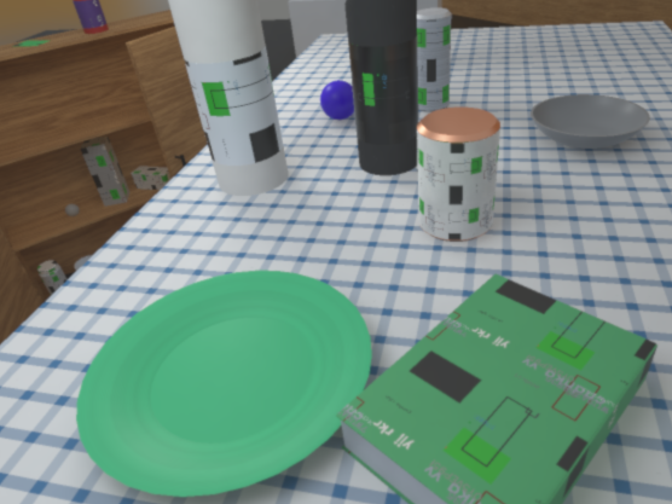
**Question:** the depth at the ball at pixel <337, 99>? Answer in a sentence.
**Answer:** The distance from the camera to the ball at pixel <337, 99> is 0.754 metres.

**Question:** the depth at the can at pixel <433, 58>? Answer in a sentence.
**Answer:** The distance from the camera to the can at pixel <433, 58> is 0.734 metres.

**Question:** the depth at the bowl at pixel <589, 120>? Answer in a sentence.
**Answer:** The distance from the camera to the bowl at pixel <589, 120> is 0.685 metres.

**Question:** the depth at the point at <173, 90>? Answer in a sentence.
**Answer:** The distance from the camera to the point at <173, 90> is 1.474 metres.

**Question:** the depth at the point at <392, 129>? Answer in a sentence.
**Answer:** The distance from the camera to the point at <392, 129> is 0.599 metres.

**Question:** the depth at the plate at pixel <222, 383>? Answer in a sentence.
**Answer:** The distance from the camera to the plate at pixel <222, 383> is 0.388 metres.

